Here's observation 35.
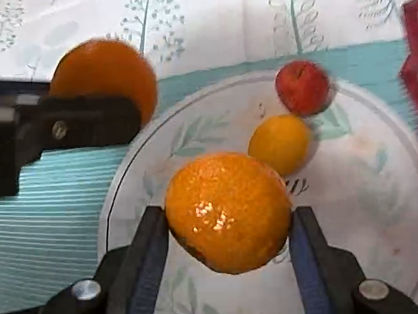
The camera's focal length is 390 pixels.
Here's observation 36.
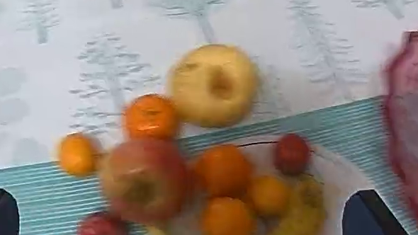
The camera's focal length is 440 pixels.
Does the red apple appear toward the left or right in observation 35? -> right
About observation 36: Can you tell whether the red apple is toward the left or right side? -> left
